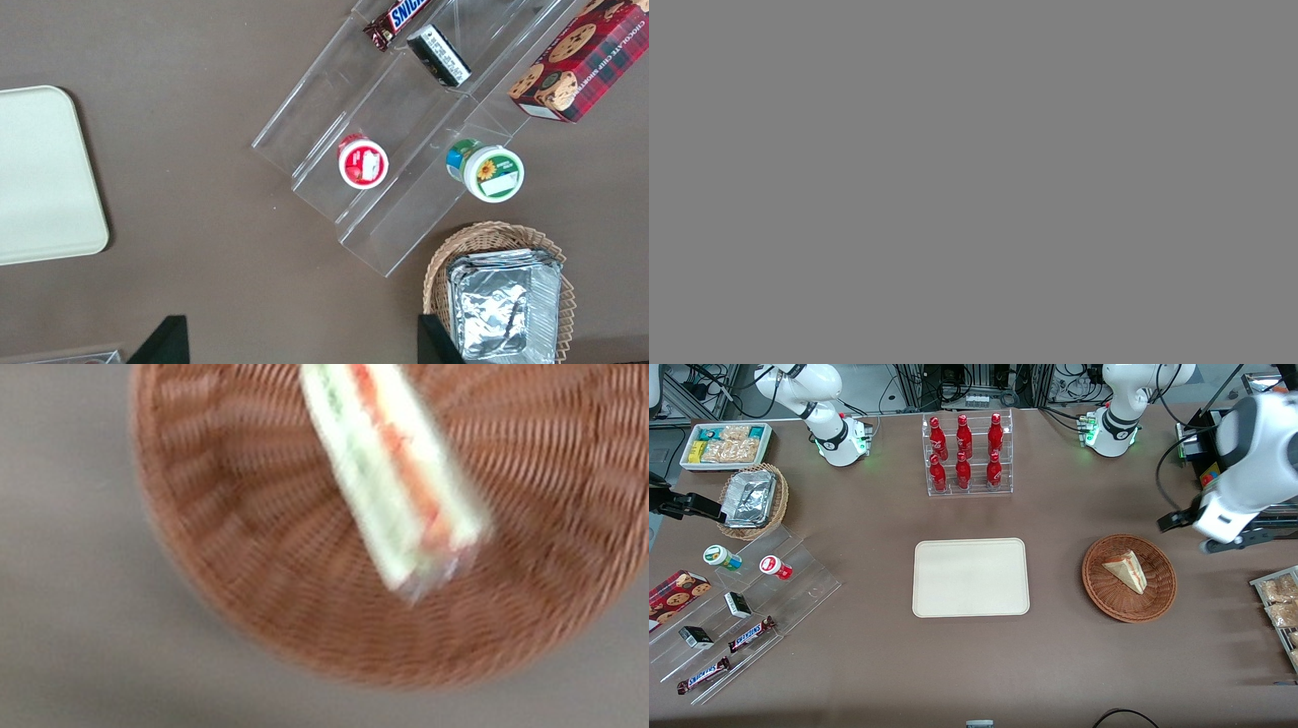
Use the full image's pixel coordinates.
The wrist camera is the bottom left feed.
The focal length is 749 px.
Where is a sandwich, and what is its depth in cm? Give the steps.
Position in the image: (390, 464)
Edges: (339, 484), (435, 426)
Apparent size = √((435 - 339)² + (484 - 426)²) = 112 px
Actual size ≈ 5.4 cm
Depth = focal length × actual size / apparent size = 749 × 5.4 / 112 = 36.1 cm
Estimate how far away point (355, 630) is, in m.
0.450
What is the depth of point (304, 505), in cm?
45.2
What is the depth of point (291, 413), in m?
0.438
